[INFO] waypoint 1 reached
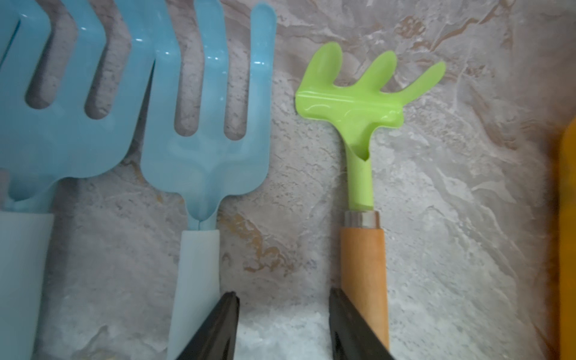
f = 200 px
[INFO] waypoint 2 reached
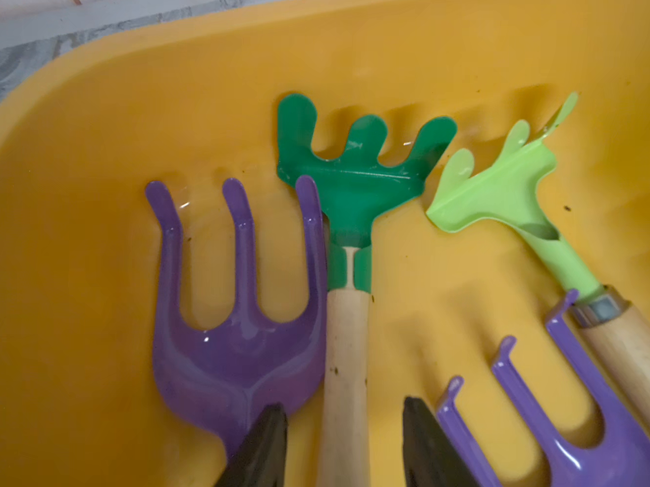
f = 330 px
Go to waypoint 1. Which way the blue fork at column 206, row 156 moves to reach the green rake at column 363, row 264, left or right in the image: right.
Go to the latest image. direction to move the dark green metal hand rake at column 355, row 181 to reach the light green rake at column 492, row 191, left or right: right
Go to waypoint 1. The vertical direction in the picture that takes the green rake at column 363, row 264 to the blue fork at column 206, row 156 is up.
